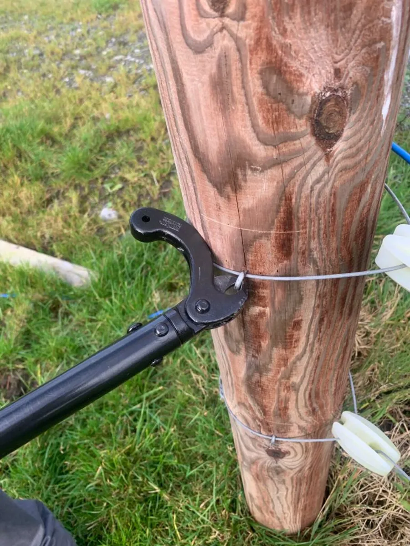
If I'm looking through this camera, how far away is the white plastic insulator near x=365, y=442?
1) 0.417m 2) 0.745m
2)
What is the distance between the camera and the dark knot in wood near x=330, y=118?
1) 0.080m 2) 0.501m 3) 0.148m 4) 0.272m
2)
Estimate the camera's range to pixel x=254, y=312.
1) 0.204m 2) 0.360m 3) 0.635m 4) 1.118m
3)
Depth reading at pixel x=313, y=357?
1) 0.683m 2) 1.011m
1)
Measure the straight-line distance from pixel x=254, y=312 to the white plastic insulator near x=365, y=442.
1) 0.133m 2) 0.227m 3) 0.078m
2)
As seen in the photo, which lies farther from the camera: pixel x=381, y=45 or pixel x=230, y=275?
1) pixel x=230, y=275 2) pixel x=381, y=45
1)
